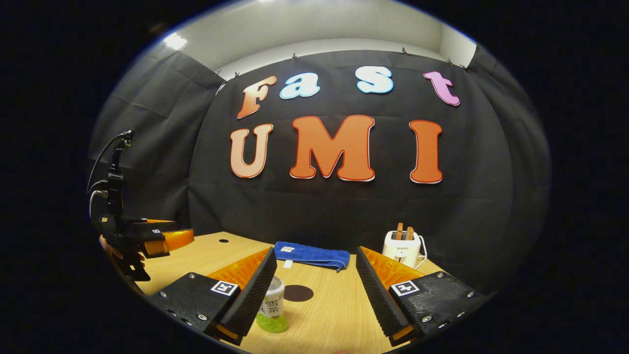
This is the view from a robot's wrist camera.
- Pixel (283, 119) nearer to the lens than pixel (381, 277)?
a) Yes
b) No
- b) No
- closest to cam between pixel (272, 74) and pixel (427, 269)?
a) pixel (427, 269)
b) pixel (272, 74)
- a) pixel (427, 269)
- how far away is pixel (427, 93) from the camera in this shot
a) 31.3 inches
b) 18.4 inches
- b) 18.4 inches
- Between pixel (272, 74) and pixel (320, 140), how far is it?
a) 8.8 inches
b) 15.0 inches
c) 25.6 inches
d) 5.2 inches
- c) 25.6 inches
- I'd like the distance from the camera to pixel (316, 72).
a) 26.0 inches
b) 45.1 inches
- a) 26.0 inches
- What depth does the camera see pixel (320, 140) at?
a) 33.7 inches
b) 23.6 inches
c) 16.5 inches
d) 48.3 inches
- b) 23.6 inches
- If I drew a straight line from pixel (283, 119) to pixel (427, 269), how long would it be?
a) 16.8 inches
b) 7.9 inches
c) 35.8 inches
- c) 35.8 inches
